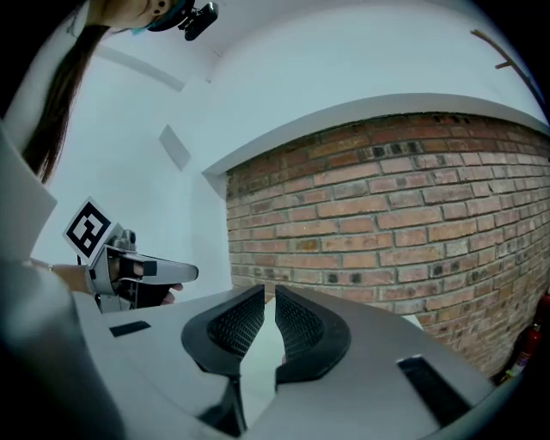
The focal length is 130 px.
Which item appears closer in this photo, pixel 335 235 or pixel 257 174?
pixel 335 235

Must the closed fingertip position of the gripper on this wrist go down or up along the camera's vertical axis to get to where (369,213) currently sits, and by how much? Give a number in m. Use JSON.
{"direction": "up", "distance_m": 0.070}

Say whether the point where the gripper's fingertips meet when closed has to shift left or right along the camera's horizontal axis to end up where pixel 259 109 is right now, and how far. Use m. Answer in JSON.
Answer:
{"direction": "left", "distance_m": 0.054}

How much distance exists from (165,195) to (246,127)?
0.49 metres

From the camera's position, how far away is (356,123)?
375 mm

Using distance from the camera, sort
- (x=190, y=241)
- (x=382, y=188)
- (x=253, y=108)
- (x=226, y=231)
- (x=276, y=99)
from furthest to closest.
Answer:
(x=226, y=231) > (x=190, y=241) > (x=253, y=108) > (x=276, y=99) > (x=382, y=188)

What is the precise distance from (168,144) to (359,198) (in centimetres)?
90.3

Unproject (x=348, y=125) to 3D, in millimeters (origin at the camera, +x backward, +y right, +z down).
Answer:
(-389, 279, -355)

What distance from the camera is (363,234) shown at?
360 millimetres

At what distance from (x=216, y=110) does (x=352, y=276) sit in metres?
0.95

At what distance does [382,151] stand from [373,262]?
1.206 ft

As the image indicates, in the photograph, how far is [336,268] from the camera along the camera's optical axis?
39.3 centimetres

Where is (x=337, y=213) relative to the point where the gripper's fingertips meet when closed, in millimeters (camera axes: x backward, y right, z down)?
(-302, 215, -71)

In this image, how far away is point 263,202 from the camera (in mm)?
561

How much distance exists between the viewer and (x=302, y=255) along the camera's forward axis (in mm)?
456

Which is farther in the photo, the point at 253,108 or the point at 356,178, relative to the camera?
the point at 253,108

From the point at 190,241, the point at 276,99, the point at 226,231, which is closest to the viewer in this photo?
the point at 276,99

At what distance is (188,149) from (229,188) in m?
0.29

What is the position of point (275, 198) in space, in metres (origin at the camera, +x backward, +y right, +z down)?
(-0.533, 0.003, -0.082)

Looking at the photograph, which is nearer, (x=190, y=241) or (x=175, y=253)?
(x=175, y=253)

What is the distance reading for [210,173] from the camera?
24.37 inches

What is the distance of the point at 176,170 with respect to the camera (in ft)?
1.90

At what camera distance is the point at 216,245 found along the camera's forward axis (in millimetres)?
606

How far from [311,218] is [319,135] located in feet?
1.09

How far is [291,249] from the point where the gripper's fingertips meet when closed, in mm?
384

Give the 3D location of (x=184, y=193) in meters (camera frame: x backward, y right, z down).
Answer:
(-0.525, -0.418, -0.116)

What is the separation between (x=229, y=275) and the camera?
631 mm
